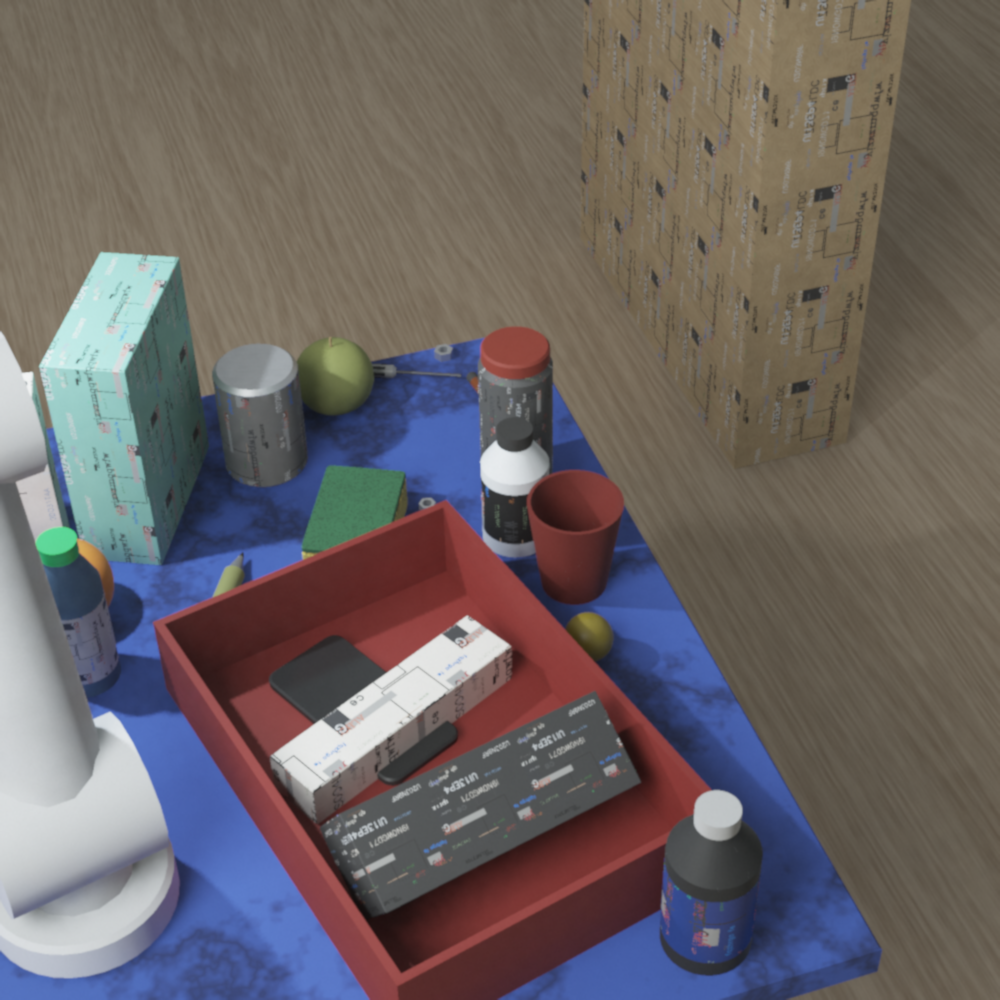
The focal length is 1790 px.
Operator: Which is closest to the camera between the box seen at (390,718) and the bottle seen at (710,887)? Tell me briefly.
Robot: The bottle is in front.
Operator: Now find how far the box seen at (390,718) is from the bottle seen at (710,887). Tell me briefly.
Robot: 0.30 m or so.
Operator: Give the depth of point (825,833) relative to the camera. Tell me briefly.
Robot: Estimated at 2.25 m.
